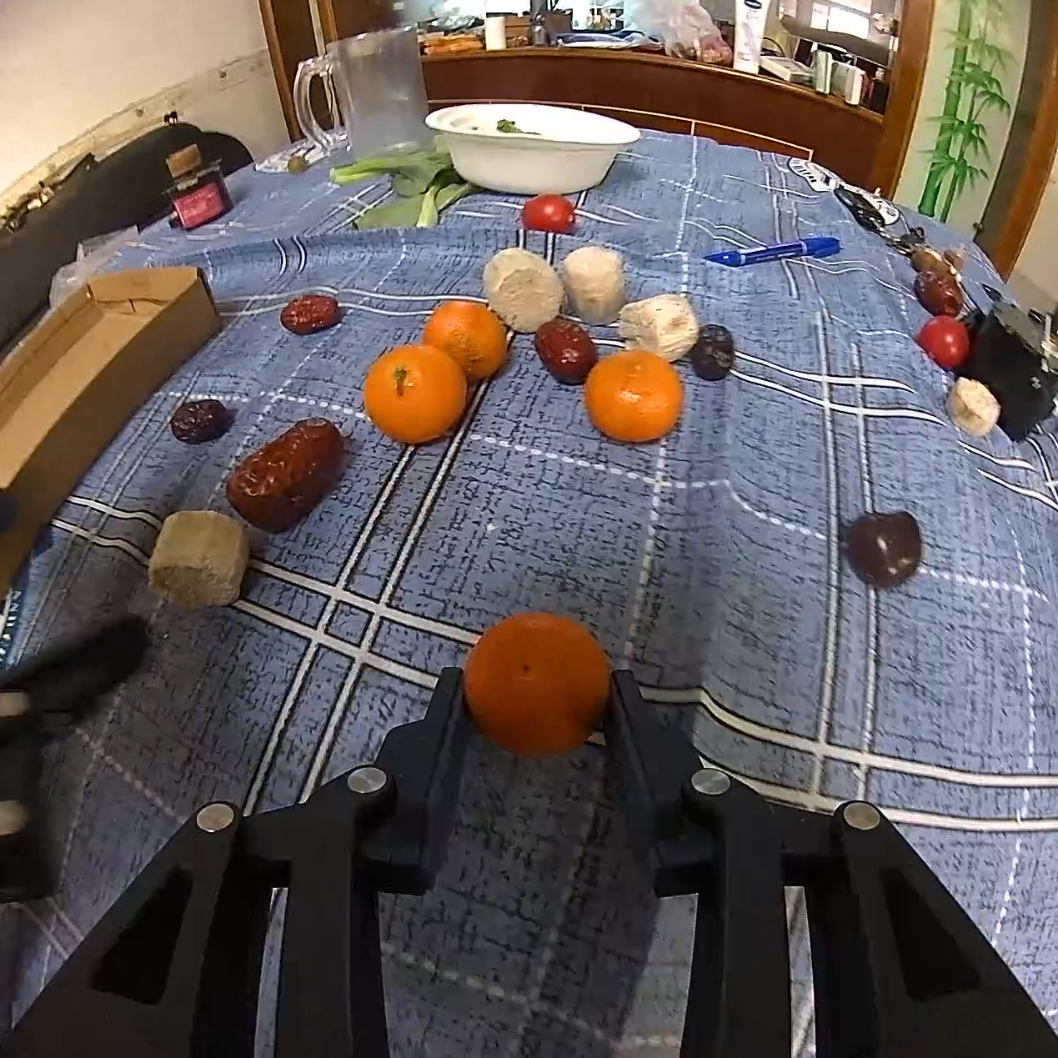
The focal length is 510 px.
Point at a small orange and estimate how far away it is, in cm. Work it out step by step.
Location: (535, 680)
Edge pixels: (463, 684), (609, 684)
Size in pixels = 609 - 463 = 146 px
Real size: about 3.1 cm
Distance = focal length * real size / size in pixels = 510 * 3.1 / 146 = 10.8 cm
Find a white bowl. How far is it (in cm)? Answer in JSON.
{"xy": [532, 148], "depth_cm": 24.8}
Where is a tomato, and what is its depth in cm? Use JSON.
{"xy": [546, 215], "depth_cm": 24.6}
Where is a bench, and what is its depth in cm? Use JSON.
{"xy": [915, 643], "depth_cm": 12.9}
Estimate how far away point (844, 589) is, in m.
0.142
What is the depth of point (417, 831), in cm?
6.7
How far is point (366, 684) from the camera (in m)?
0.133
